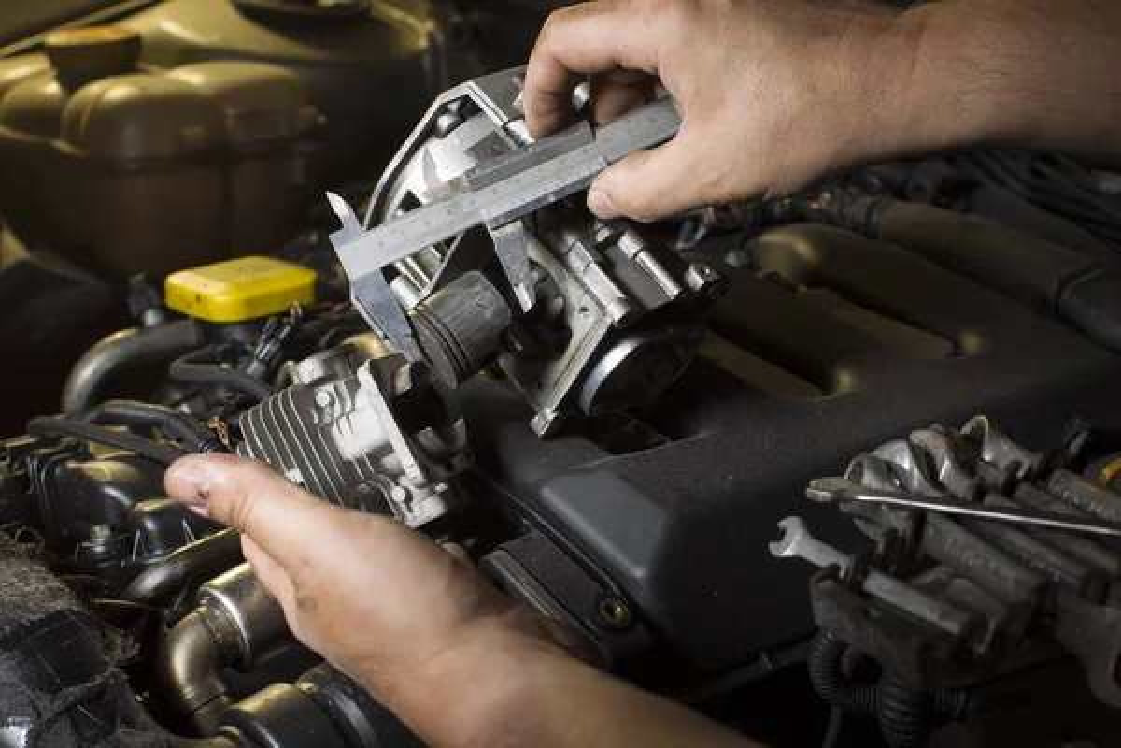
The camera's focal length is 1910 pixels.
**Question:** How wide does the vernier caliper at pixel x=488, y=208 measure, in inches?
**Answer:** 2.5 inches

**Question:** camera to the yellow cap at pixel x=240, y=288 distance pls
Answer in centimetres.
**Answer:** 104.0 centimetres

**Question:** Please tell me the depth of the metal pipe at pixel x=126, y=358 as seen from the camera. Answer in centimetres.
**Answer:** 105.9 centimetres

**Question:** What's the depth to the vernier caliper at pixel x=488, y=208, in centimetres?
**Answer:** 83.9 centimetres

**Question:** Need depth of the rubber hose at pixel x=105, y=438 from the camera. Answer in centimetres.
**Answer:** 94.9 centimetres

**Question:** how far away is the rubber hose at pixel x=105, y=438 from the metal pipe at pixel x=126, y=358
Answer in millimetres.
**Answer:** 118 millimetres

